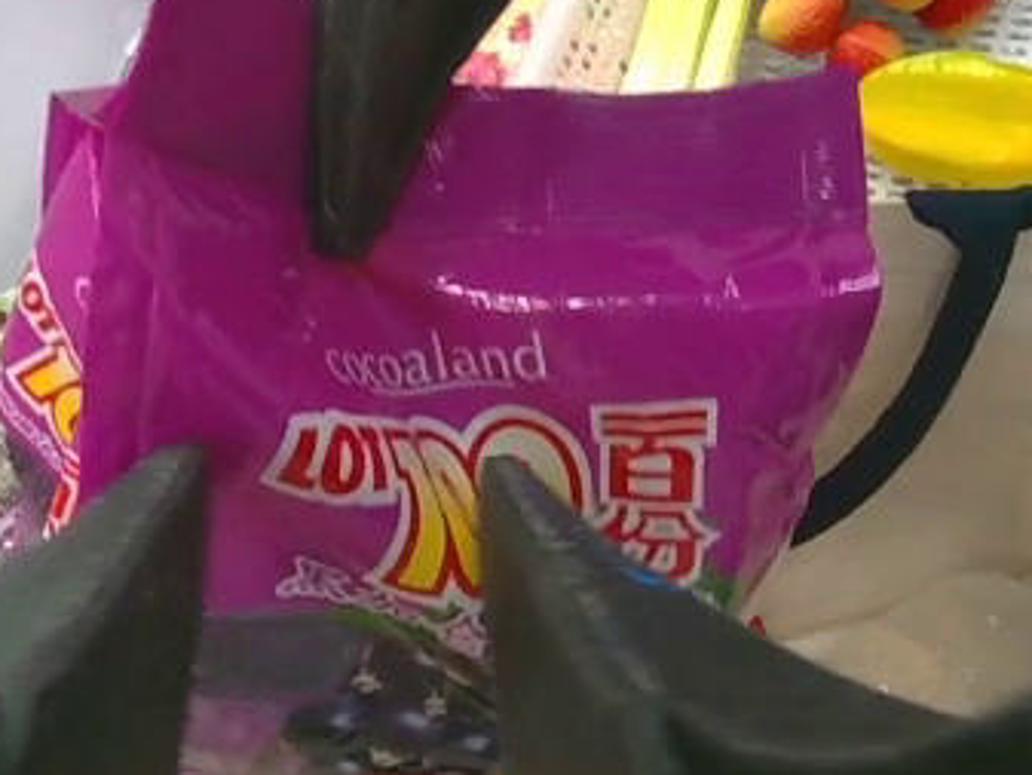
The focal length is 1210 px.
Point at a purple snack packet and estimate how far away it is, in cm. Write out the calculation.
Pixel: (613, 292)
Edges: (6, 328), (801, 508)
Size in the image = sqrt((801 - 6)**2 + (508 - 328)**2) = 815 px
True size ~ 11.8 cm
Depth = focal length * true size / size in the image = 1210 * 11.8 / 815 = 17.5 cm
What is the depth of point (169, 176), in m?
0.14
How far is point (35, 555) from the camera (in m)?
0.11
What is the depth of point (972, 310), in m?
0.31
